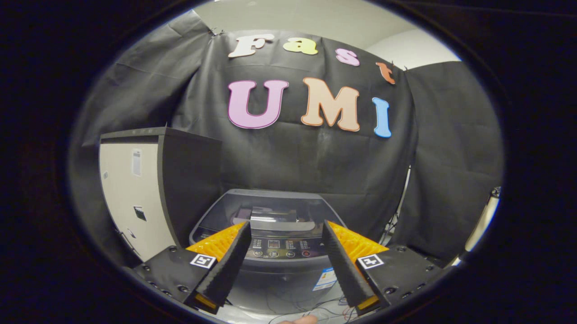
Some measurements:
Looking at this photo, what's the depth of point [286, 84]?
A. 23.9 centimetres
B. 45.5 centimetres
B
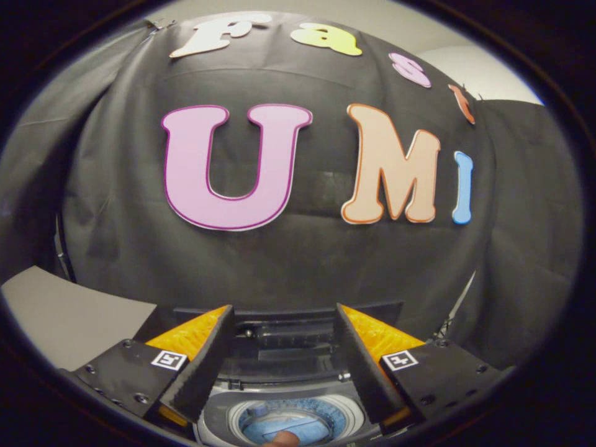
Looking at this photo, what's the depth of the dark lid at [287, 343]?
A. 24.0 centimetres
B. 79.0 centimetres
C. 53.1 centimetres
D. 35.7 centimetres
A
